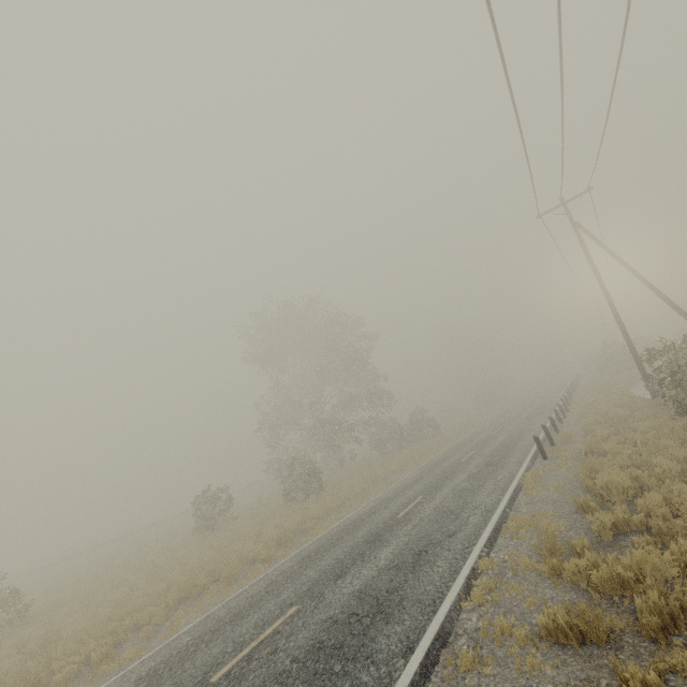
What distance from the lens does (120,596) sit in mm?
14703

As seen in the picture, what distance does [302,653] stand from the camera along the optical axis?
20.2 ft

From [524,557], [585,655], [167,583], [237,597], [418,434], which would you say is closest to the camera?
[585,655]

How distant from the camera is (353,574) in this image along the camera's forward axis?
28.5 ft

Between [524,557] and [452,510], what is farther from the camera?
[452,510]

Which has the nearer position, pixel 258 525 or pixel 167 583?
pixel 167 583

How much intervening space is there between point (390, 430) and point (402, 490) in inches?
766

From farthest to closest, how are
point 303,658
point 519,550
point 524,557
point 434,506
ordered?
point 434,506 → point 519,550 → point 524,557 → point 303,658

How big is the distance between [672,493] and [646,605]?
15.5 feet

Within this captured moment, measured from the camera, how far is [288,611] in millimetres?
7891

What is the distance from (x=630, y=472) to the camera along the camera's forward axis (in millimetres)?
9078

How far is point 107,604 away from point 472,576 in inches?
600

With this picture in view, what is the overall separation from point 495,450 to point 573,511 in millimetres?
9907

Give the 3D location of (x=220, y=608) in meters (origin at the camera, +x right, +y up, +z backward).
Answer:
(-3.49, -7.52, -9.77)

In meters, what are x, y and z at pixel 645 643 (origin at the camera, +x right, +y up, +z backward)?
(3.84, -3.81, -4.37)

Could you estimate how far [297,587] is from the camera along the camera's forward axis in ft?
29.7

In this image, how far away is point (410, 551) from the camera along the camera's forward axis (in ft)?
29.6

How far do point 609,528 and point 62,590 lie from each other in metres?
28.1

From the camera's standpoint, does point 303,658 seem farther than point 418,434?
No

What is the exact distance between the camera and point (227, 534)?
824 inches

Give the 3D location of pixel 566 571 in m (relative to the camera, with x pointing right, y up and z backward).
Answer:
(4.06, -4.15, -6.25)
